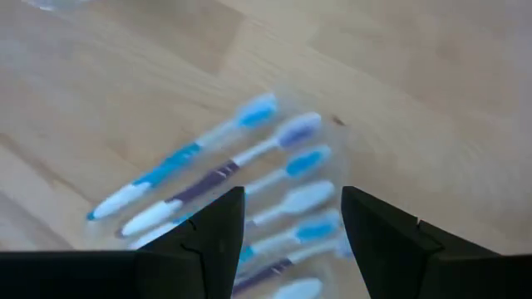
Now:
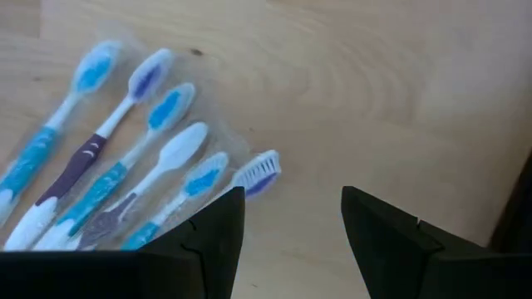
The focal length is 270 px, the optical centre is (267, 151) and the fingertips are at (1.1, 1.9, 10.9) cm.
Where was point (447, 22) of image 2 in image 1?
out of view
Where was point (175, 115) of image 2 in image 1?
[309, 168]
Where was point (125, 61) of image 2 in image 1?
[283, 114]
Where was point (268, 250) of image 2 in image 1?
out of view
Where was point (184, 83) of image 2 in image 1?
[324, 144]
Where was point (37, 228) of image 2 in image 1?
[154, 222]
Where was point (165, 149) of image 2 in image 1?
[290, 193]
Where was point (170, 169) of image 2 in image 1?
[289, 212]
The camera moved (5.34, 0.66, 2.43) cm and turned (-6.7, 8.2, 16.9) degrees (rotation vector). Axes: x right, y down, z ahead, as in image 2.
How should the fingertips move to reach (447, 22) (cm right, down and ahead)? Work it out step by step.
Match in image 1: out of view, so can't triangulate
Estimated depth ≈ 14.0 cm
Right of the camera = (x - centre x) × depth / focal length = (447 - 267) × 14.0 / 270 = 9.3 cm
Down from the camera = (y - centre y) × depth / focal length = (22 - 151) × 14.0 / 270 = -6.7 cm
Offset = (right, down, depth) - fingertips = (9.3, -6.7, 14.0) - (1.1, 1.9, 10.9) = (8.2, -8.6, 3.1) cm
Between the fingers? no
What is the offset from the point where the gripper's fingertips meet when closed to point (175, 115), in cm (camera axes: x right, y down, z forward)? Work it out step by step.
Match in image 1: (309, 168)
Lens distortion: small
With the camera's turn undone = (309, 168) rotated by (6.7, -8.2, -16.9) degrees = (269, 130)
Parallax in x = 269 - 175 = 94 px
Pixels from centre = 269 - 267 = 2 px
Depth = (focal length × move right - pixels from centre × move ahead) / parallax = (270 × 5.34 - 2 × 2.43) / 94 = (1441.8 - 4.86) / 94 = 1436.94 / 94 = 15.3 cm
Right of the camera = (x - centre x) × depth / focal length = (175 - 267) × 15.3 / 270 = -5.2 cm
Down from the camera = (y - centre y) × depth / focal length = (115 - 151) × 15.3 / 270 = -2.0 cm
Offset = (right, down, depth) - fingertips = (-5.2, -2.0, 15.3) - (1.1, 1.9, 10.9) = (-6.3, -3.9, 4.4) cm
Between the fingers? no
